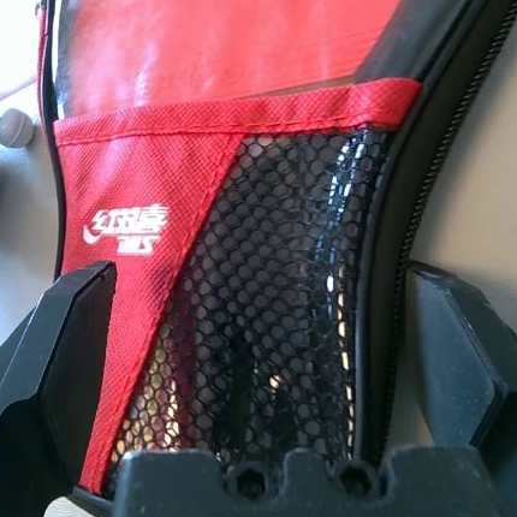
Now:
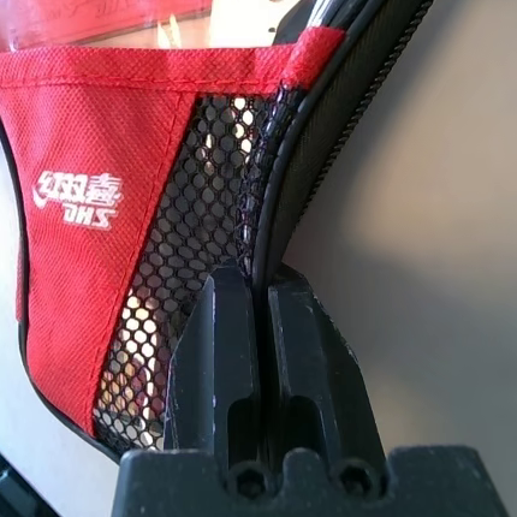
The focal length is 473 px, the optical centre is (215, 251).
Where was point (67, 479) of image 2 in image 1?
out of view
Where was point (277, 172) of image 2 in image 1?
moved
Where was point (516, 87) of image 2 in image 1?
out of view
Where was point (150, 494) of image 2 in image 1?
on the gripper
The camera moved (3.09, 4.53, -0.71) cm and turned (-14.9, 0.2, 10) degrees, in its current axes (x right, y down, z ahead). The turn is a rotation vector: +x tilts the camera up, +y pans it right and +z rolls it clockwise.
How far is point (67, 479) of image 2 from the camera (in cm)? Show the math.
Match in image 1: out of view, so can't triangulate
Depth by eye: about 19.4 cm
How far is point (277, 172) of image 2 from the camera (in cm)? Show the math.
Match in image 1: it moved, so can't triangulate
Depth by eye: about 10.3 cm
